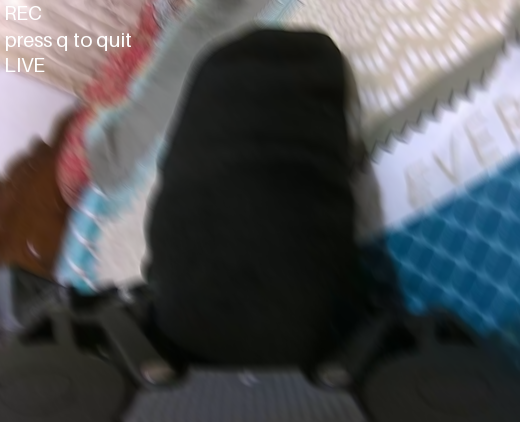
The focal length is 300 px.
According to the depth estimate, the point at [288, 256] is nine centimetres from the camera.
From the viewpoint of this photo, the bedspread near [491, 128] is nine centimetres away.
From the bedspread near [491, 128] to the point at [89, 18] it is one hundred forty-seven centimetres.
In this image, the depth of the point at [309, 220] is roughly ten centimetres.
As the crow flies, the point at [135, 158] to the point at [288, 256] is sixty-four centimetres.
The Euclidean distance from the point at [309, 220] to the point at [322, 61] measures nine centimetres.
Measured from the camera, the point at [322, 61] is fourteen centimetres away.
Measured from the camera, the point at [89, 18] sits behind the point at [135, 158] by thirty-one centimetres.
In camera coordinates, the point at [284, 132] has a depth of eleven centimetres.
